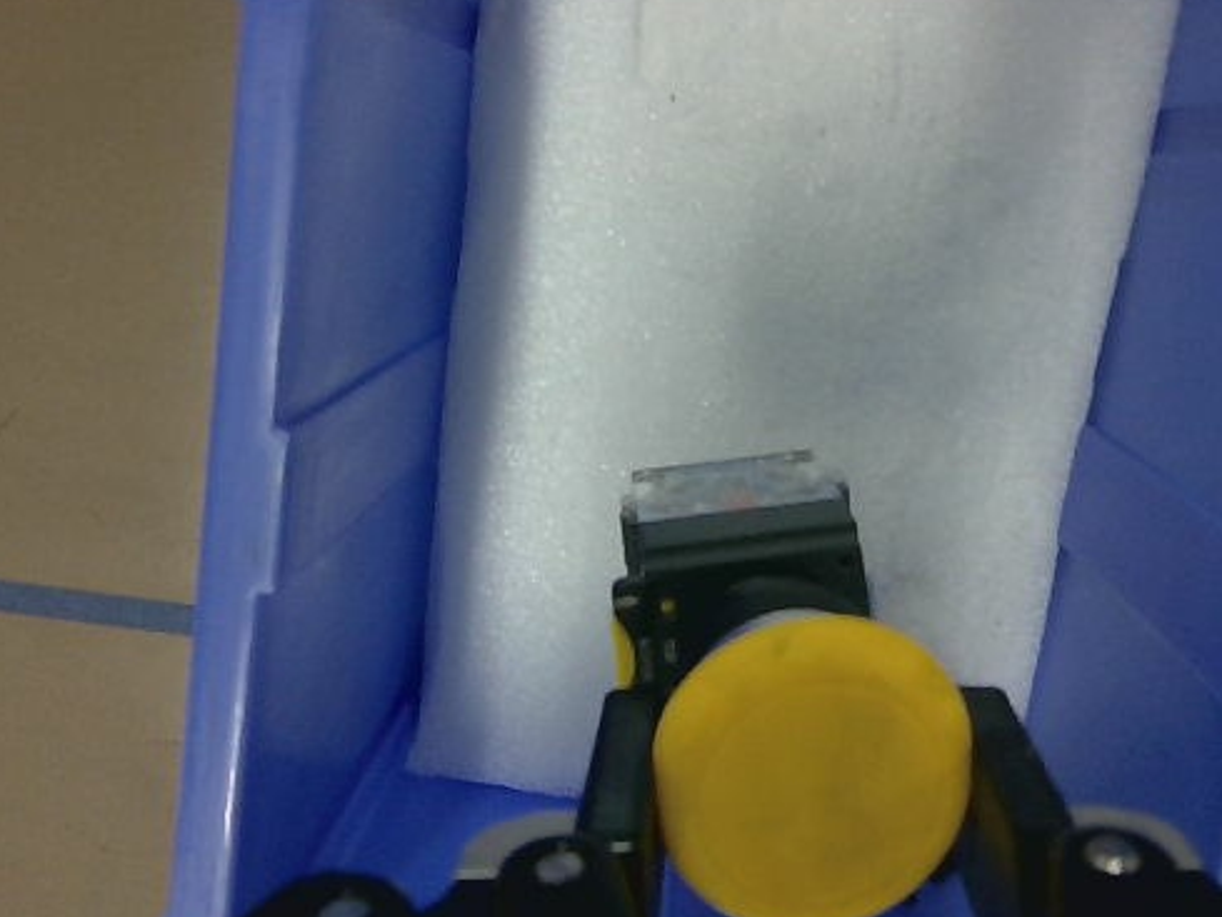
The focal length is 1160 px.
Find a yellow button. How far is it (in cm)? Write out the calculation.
Pixel: (813, 748)
Edges: (655, 774), (968, 774)
Apparent size = 968 - 655 = 313 px
Physical size ≈ 3.7 cm
Depth = focal length × physical size / apparent size = 1160 × 3.7 / 313 = 13.7 cm
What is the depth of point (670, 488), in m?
0.202
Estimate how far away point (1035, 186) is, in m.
0.295
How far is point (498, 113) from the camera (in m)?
0.292
